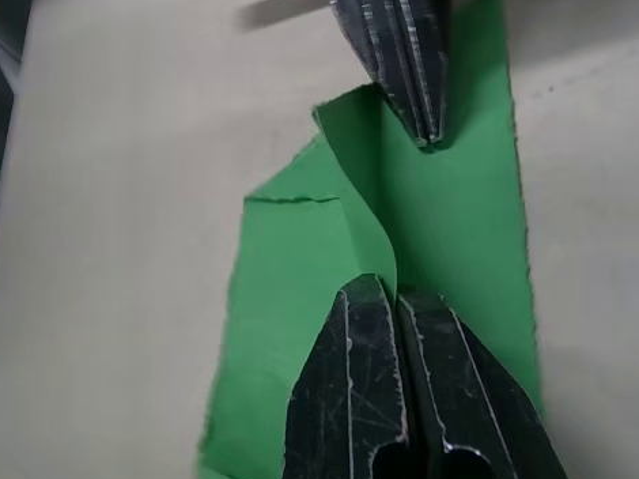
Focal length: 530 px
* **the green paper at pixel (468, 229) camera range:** 111 mm
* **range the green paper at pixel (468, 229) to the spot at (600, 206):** 29 mm
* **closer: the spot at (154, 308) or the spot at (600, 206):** the spot at (600, 206)
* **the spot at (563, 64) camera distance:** 125 mm
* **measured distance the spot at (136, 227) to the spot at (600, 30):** 128 mm
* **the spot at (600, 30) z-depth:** 125 mm
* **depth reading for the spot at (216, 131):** 150 mm
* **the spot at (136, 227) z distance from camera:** 143 mm
